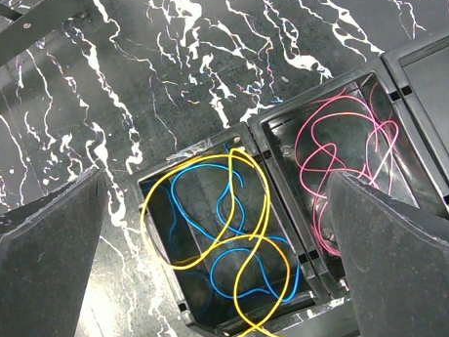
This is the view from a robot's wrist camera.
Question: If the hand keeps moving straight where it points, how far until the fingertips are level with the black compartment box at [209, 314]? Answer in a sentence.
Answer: I'd say 0.019 m.

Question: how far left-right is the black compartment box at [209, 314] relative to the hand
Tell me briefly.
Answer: 0.009 m to the left, roughly.

